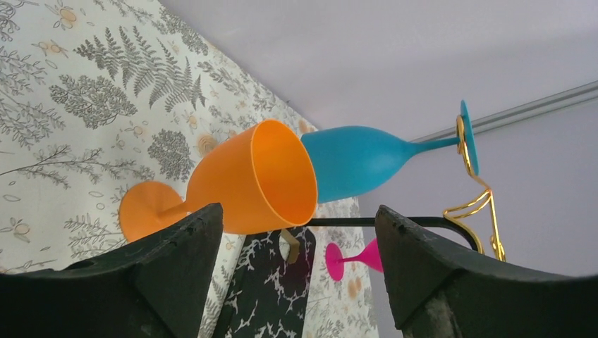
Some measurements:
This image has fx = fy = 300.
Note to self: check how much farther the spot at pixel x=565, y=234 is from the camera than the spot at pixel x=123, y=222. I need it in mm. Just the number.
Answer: 342
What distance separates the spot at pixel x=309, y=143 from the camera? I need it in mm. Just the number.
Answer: 327
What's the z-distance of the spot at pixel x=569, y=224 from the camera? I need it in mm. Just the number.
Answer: 619
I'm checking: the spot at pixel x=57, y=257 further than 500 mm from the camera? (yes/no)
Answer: no
